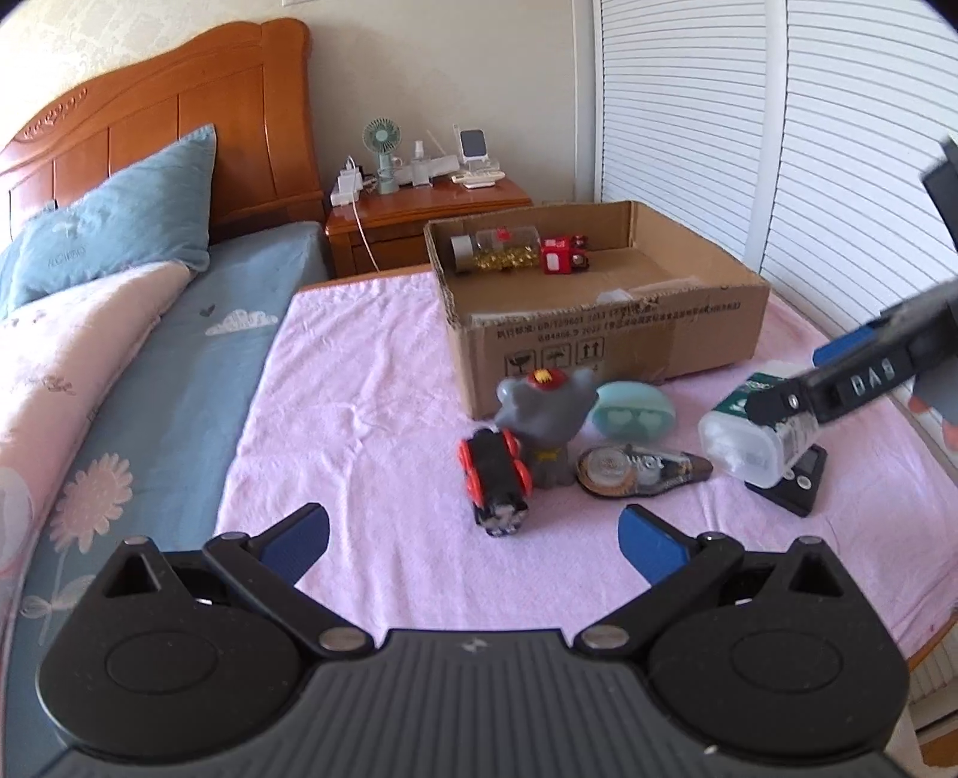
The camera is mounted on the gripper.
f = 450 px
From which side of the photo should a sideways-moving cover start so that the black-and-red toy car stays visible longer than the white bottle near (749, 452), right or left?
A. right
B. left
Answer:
A. right
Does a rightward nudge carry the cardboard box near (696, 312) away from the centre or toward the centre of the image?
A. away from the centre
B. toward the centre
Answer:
A. away from the centre
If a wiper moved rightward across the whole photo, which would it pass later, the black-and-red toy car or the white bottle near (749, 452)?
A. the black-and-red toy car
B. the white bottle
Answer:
B. the white bottle
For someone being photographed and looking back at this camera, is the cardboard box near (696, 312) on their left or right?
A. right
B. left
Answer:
B. left
